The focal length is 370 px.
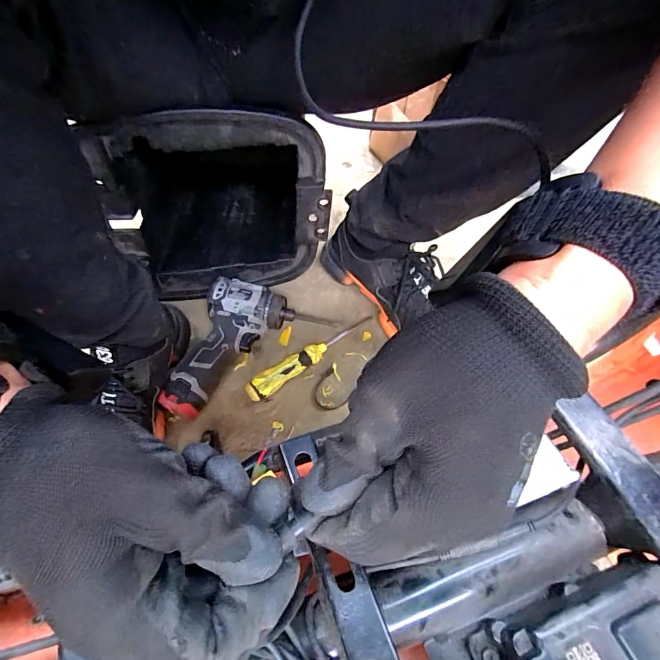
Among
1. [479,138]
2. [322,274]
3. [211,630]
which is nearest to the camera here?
[211,630]

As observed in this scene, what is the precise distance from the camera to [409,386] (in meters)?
0.139

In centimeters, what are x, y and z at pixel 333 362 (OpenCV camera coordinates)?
(0.2, 4.6, 51.2)

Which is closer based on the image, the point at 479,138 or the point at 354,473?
the point at 354,473

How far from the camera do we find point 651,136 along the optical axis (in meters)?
0.135

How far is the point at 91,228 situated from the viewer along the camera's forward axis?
0.267m

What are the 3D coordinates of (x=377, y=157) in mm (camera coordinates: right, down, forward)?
(85, -325, 748)

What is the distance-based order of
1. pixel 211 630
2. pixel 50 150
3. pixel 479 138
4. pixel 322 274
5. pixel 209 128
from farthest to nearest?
pixel 322 274 → pixel 209 128 → pixel 479 138 → pixel 50 150 → pixel 211 630

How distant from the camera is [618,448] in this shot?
0.756 feet

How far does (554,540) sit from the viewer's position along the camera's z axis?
0.732 ft

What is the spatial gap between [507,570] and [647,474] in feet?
0.321

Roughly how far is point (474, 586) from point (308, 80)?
407mm

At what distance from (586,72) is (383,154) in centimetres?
52.8

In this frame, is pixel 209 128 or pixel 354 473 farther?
pixel 209 128

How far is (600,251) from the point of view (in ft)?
0.429

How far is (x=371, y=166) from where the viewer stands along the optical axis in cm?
73.1

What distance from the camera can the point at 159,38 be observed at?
0.325 metres

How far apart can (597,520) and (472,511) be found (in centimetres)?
16.3

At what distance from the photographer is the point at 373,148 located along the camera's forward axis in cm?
74.5

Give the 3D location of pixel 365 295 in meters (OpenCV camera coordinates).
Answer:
(0.049, -0.048, 0.561)

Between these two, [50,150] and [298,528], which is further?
[50,150]

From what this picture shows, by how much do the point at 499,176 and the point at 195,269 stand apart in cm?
39.1

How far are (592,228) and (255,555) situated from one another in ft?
0.540
